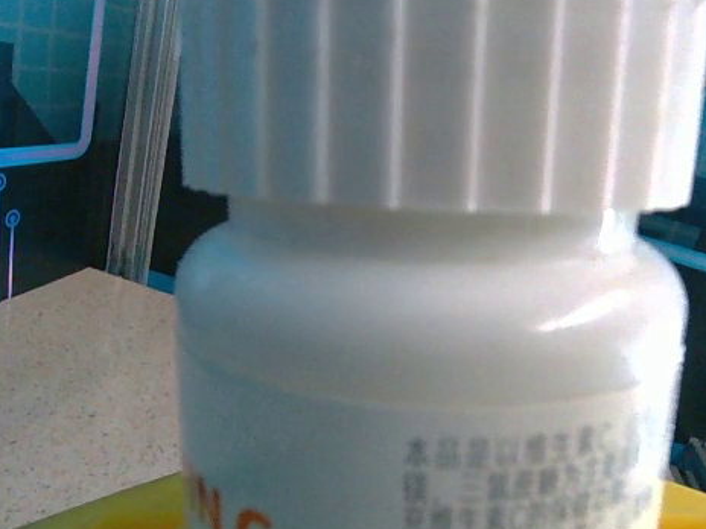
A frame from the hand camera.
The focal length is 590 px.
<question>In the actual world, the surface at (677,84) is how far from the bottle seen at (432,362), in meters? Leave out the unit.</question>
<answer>0.029</answer>
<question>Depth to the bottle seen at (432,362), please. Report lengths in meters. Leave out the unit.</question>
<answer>0.042</answer>
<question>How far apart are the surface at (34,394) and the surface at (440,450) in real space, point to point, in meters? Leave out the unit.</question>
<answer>0.532</answer>
